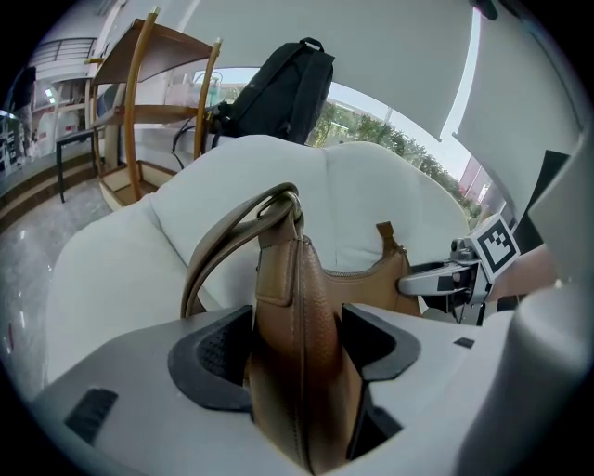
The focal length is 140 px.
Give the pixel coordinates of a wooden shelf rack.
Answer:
[158,103]

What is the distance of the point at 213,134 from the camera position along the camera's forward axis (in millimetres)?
390

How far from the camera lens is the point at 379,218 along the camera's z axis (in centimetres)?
22.8

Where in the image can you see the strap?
(232, 243)

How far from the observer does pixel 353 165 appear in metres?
0.22

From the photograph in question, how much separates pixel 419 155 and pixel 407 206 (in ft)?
4.88

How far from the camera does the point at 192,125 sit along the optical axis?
0.40 m

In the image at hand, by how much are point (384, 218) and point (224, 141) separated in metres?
0.54

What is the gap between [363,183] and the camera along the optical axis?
223 millimetres

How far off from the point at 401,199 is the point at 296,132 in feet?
1.23

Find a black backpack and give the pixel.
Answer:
(279,88)

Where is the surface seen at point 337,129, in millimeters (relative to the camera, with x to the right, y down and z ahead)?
(270, -736, 808)

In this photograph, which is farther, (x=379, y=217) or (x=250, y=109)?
(x=250, y=109)

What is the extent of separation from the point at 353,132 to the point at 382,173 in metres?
0.90

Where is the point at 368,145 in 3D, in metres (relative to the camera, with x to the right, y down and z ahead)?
(0.144, -0.188, 0.241)

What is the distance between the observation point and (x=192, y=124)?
39.9 centimetres

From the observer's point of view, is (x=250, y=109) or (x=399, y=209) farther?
(x=250, y=109)

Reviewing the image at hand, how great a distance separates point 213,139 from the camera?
1.300 ft

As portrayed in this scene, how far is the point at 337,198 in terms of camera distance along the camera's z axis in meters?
0.22
